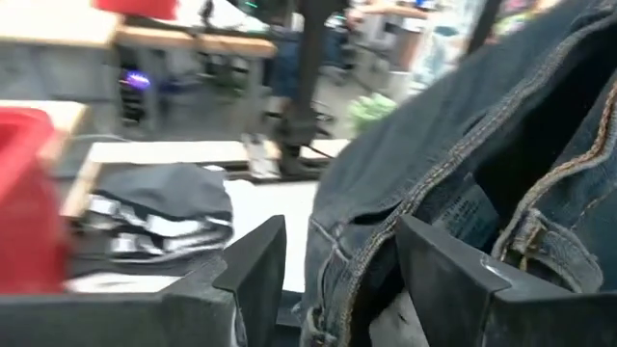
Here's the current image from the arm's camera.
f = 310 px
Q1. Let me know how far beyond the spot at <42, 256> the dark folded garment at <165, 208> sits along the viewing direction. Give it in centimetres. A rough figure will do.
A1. 12

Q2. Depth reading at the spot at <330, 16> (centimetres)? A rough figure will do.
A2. 49

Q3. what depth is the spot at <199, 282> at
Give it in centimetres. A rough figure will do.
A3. 6

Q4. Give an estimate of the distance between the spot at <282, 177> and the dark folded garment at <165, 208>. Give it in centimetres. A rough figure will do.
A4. 26

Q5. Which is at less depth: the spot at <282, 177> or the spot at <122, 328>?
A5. spot at <122, 328>

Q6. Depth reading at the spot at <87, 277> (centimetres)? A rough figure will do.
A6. 41

